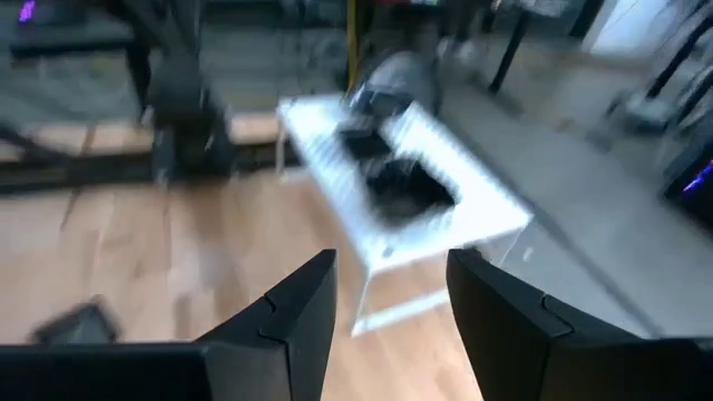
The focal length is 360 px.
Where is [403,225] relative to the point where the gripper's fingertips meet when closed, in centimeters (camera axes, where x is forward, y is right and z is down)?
(24.8, 2.9, 0.7)

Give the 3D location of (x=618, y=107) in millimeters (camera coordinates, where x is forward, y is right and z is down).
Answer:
(3361, 2402, -869)

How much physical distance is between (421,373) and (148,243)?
0.388 metres

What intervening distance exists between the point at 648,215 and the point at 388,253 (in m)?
2.559

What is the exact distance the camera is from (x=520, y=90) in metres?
3.396

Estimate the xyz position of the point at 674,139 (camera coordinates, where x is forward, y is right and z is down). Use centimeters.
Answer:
(288.1, 251.0, -48.4)

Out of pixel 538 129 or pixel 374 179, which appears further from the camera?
pixel 538 129

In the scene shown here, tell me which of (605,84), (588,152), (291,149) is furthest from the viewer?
(605,84)

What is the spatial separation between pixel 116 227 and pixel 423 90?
6.107 ft

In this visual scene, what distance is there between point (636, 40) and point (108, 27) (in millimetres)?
5288

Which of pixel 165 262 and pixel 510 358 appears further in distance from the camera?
pixel 165 262

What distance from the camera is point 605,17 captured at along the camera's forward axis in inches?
167.39

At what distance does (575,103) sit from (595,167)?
1093mm

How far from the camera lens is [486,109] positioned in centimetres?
297.9

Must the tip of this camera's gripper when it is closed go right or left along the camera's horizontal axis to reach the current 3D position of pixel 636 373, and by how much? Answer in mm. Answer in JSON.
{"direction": "right", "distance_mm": 22}

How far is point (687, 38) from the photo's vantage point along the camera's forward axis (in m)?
2.840

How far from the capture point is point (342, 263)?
0.510 m

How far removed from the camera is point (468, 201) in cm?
44.0

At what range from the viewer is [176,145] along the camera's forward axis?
21.99 inches

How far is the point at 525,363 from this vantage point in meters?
0.065

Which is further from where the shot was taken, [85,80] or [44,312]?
[85,80]

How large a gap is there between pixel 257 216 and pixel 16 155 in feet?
1.237

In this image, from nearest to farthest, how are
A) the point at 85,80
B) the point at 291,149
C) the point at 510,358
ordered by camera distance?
the point at 510,358, the point at 291,149, the point at 85,80

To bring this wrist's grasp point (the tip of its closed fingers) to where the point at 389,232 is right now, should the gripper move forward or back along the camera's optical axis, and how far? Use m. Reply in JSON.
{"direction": "forward", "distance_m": 0.266}

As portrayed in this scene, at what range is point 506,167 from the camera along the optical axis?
238.3cm

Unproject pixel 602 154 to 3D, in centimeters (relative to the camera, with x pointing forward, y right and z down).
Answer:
(271.2, 180.9, -34.5)

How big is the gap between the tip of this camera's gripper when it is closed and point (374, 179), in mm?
294
